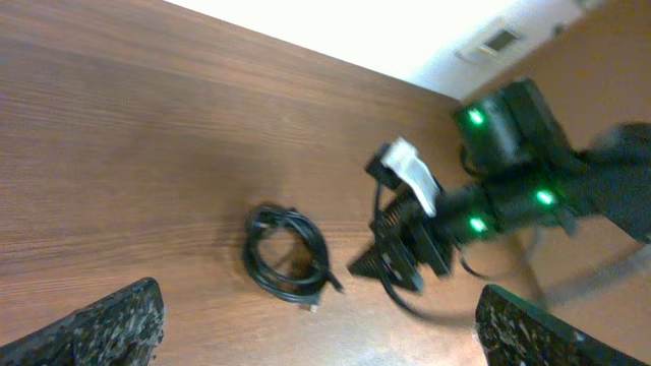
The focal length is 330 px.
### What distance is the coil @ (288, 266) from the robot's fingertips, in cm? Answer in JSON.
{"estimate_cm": 38.6}

